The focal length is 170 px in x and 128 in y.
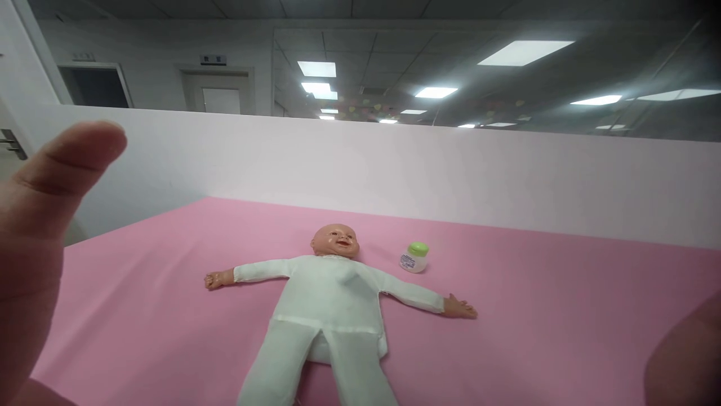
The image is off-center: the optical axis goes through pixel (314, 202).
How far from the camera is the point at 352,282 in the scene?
0.32m

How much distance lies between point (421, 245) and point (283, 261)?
328 mm

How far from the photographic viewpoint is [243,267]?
1.182 feet

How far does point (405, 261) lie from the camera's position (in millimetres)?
433

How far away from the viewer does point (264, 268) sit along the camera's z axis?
0.37 metres

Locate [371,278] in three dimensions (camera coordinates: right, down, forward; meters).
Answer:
(0.110, 0.197, 0.340)

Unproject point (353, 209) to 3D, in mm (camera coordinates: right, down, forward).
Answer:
(267, 62, 1217)

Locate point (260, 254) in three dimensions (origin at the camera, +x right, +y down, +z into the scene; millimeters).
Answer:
(-145, 180, 461)

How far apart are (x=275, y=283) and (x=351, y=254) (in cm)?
18.1

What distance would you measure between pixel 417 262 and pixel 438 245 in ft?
0.81

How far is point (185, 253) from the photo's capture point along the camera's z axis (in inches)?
17.31

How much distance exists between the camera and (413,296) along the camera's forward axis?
1.070ft

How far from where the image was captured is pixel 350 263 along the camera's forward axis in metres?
0.36

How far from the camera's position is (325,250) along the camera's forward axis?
15.39 inches

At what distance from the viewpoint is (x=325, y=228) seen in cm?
44.7
